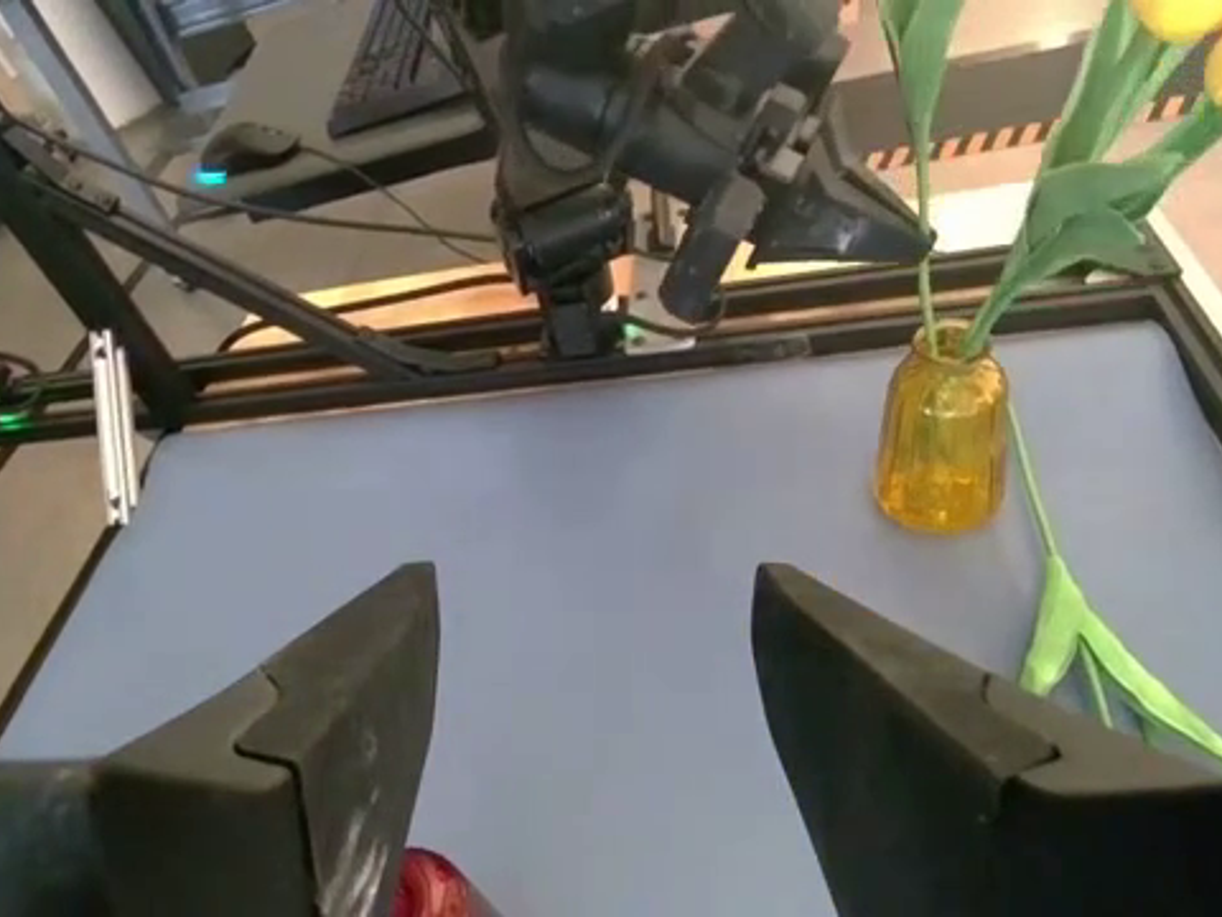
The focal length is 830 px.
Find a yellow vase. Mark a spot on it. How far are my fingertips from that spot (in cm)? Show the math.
Where the fingertips would meet: pixel (605, 606), depth ≈ 10.9 cm
Yellow vase: pixel (945, 434), depth ≈ 40.9 cm
Forward = object depth − fingertip depth = 40.9 − 10.9 = 30.0 cm
Right of the fingertips ≈ 19.8 cm
Down from the fingertips ≈ -3.4 cm
Distance = √(forward² + right² + down²) = √(30.0² + 19.8² + (-3.4)²) = 36.1 cm
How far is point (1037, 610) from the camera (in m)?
0.403
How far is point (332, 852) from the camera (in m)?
0.068
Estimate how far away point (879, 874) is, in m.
0.076
